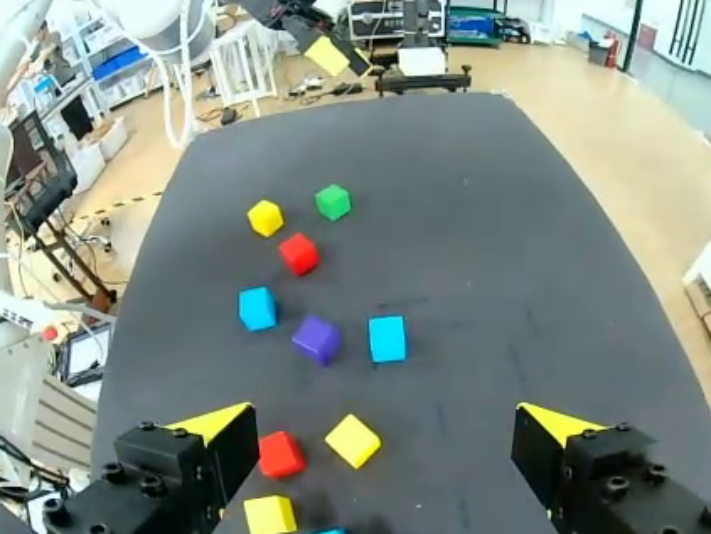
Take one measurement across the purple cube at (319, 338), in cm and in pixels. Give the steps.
Actual size ≈ 3.9 cm
Edges: (301, 327), (336, 350)
Size in pixels = √((336 − 301)² + (350 − 327)²) = 42 px
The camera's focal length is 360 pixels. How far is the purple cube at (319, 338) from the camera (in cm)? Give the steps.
Distance = focal length × actual size / size in pixels = 360 × 3.9 / 42 = 33.4 cm
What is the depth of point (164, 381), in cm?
31.2
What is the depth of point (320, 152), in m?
0.54
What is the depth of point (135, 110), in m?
2.89
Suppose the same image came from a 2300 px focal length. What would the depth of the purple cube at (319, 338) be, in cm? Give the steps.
Distance = focal length × actual size / size in pixels = 2300 × 3.9 / 42 = 213.6 cm
